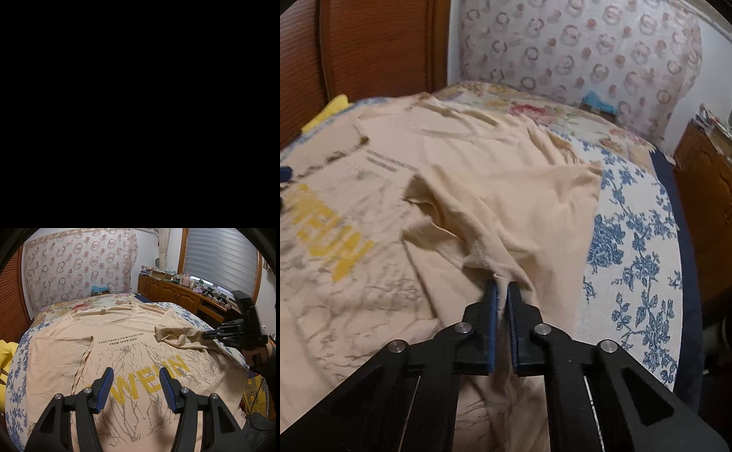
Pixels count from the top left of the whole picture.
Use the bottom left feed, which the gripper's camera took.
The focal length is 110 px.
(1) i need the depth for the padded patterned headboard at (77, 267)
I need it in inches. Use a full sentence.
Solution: The depth of the padded patterned headboard at (77, 267) is 51.4 inches.
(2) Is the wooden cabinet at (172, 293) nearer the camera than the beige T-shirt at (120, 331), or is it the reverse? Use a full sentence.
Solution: Comparing the wooden cabinet at (172, 293) and the beige T-shirt at (120, 331), the smaller distance from the camera belongs to the beige T-shirt.
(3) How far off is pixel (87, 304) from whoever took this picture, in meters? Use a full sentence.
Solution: Relative to the camera, pixel (87, 304) sits at a depth of 1.084 meters.
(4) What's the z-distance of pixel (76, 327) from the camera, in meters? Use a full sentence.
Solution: From where the picture was taken, pixel (76, 327) is about 0.256 meters away.
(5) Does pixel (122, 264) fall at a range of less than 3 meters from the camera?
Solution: Yes
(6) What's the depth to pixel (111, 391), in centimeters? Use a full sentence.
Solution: The z-distance from the camera to pixel (111, 391) is 14.1 centimeters.
